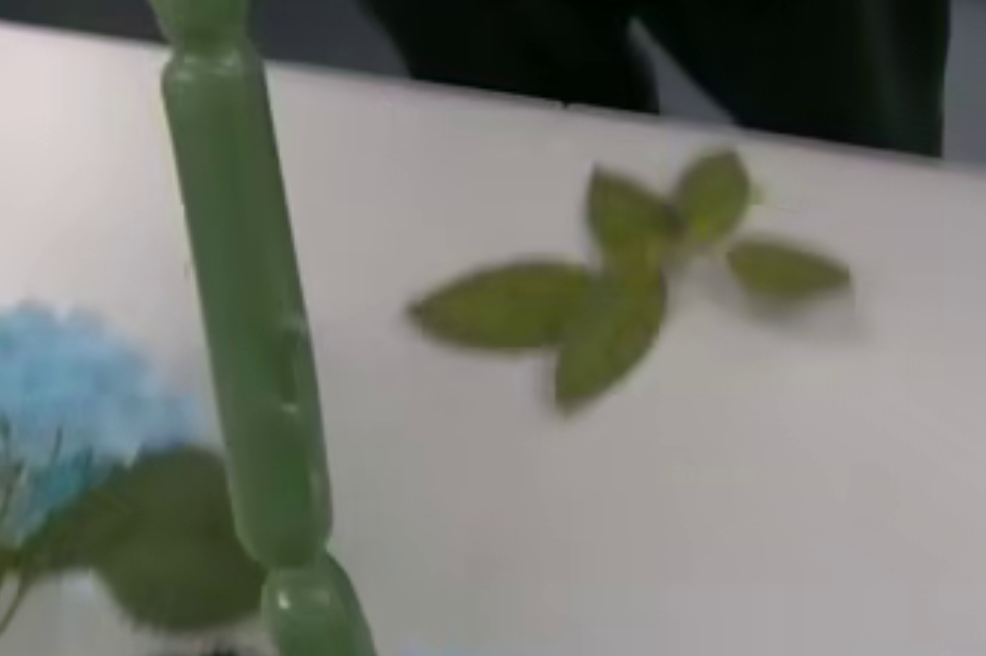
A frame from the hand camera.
If this photo were flipped vertically, which side of the blue hydrangea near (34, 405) would the green leaf near (533, 301) appear on, left or right? Format: JSON
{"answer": "right"}
After turning the picture upside down, would the blue hydrangea end up nearer the top edge than the green leaf near (533, 301)? Format: JSON
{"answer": "yes"}
Someone behind the camera is looking at the blue hydrangea. Which way should they turn their head to see the serrated leaf near (622, 319), right or left? Format: JSON
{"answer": "right"}
In a top-to-bottom list of what's in the photo, would the green leaf near (533, 301) be placed ahead of the blue hydrangea? Format: JSON
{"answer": "yes"}
